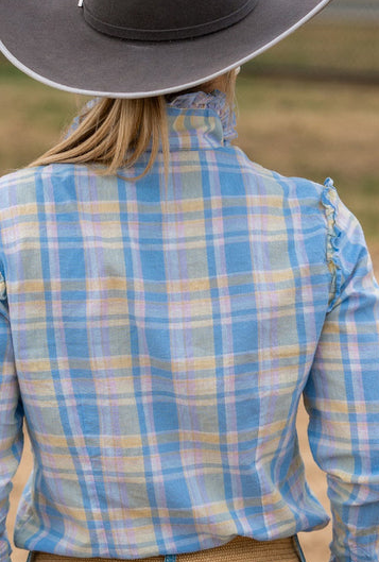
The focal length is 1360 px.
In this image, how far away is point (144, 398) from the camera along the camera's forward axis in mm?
1595

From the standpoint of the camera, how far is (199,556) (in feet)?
5.30

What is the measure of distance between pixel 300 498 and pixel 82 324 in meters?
0.38

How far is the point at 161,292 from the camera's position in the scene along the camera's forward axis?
157 centimetres

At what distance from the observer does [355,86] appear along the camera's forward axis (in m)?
13.4

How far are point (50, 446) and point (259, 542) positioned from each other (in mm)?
281

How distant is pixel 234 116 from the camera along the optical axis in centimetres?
169

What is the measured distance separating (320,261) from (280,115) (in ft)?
33.3

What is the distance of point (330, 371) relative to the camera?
5.41 feet

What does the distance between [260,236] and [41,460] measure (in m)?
0.38

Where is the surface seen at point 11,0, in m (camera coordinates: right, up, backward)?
(-0.23, 0.35, -1.74)

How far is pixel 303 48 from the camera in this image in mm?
15629

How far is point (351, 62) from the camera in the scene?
1509cm

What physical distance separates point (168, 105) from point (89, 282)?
0.74ft

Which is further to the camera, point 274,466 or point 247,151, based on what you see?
point 247,151

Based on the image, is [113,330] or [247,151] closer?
[113,330]

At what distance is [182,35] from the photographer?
1614mm

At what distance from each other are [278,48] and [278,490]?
14.6 meters

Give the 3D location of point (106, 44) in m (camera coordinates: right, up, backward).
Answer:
(-0.10, 0.28, -1.63)

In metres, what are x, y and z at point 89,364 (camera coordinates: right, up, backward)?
(-0.12, -0.10, -1.59)
